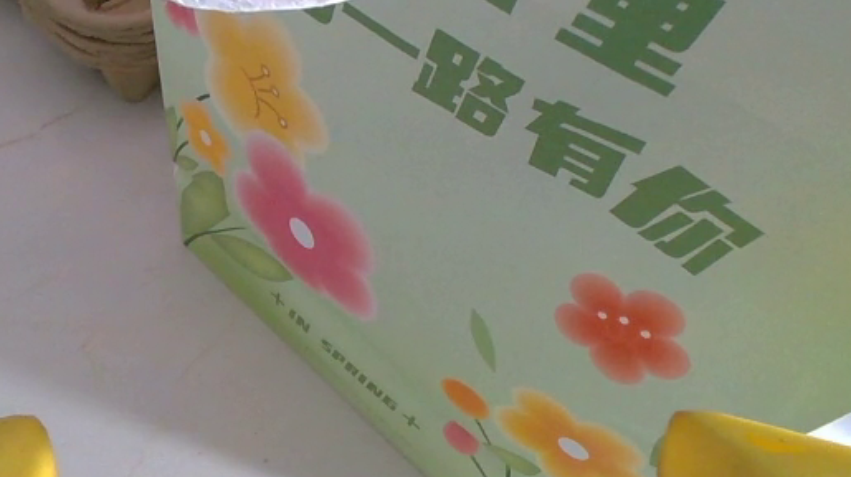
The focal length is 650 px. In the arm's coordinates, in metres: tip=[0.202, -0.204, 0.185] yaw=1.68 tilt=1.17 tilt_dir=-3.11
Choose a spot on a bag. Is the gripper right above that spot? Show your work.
Bag: pixel (539, 187)
Spot straight below the gripper: below the image
Gap right in the image ≈ 0.041 m
Gap up in the image ≈ 0.058 m
Image right, in the arm's axes = (cos(yaw), sin(yaw)) = (cos(1.68), sin(1.68)) = (-0.109, 0.994)
Image up, in the arm's axes = (-sin(yaw), cos(yaw)) = (-0.994, -0.109)
Move = gap right × image right + gap up × image up = 0.041 × (-0.109, 0.994) + 0.058 × (-0.994, -0.109) = (-0.062, 0.034) m
Target = tip + move = (0.202, -0.204) + (-0.062, 0.034) = (0.140, -0.170) m
Distance to move = √((-0.062)² + 0.034²) = 0.071 m
Lined up (within 0.02 m)? 0.071 ≥ 0.02, so no
